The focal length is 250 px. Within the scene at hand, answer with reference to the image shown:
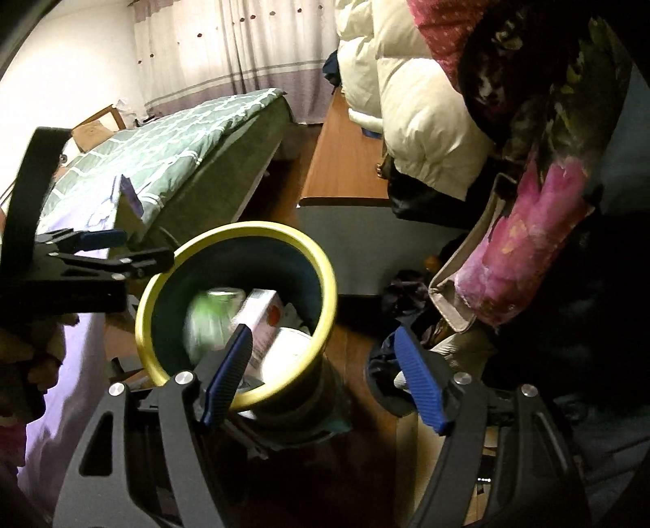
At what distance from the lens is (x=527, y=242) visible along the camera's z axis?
122 millimetres

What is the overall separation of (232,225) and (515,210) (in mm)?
311

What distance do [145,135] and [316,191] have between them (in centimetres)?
192.2

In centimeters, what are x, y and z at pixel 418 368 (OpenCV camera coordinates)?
(3.6, 3.9, 8.3)

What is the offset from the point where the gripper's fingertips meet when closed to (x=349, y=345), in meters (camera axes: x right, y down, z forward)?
(0.098, 0.252, 0.740)

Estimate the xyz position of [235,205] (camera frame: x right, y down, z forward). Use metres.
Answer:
(-0.403, -0.280, 1.085)

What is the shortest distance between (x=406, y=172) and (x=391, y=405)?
0.697 m

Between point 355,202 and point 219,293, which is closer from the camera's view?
point 219,293

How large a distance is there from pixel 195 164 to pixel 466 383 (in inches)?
39.97

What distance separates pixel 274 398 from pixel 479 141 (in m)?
0.266

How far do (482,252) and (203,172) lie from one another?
0.970 m

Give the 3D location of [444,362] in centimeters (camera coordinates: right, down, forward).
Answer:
(4.6, 3.7, 8.1)

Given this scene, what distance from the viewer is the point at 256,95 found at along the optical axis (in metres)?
1.545

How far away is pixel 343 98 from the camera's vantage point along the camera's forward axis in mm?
1268

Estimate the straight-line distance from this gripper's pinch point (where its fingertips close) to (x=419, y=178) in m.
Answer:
0.178

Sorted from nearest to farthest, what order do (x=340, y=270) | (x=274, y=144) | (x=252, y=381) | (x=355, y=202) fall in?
1. (x=252, y=381)
2. (x=355, y=202)
3. (x=340, y=270)
4. (x=274, y=144)

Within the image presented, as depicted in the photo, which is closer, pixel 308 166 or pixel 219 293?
pixel 219 293

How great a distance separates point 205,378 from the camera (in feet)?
0.237

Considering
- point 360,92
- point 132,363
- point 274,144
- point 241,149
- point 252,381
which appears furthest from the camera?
point 274,144

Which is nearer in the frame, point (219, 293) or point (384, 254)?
point (219, 293)

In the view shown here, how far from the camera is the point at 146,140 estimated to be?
1.321 metres

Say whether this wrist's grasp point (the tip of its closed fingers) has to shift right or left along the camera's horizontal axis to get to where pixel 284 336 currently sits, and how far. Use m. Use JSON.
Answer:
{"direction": "left", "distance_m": 0.051}

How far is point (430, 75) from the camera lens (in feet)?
0.477

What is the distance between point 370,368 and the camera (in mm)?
673

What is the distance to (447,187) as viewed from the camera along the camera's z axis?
0.690 ft

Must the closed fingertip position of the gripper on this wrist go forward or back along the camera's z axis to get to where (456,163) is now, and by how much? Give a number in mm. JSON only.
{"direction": "forward", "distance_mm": 52}

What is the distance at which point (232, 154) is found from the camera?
104.9 centimetres
